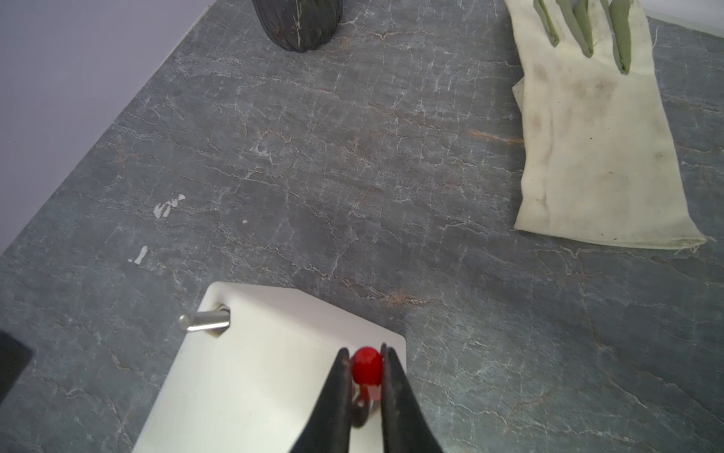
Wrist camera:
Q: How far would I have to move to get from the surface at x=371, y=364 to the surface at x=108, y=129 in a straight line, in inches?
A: 17.4
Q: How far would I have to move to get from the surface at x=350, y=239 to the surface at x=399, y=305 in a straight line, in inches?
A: 2.8
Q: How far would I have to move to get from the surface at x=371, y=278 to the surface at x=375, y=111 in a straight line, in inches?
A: 6.5
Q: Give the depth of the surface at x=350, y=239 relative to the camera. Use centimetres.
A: 24.1
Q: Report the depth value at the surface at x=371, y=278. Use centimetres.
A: 22.9
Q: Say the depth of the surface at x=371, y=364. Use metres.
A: 0.084
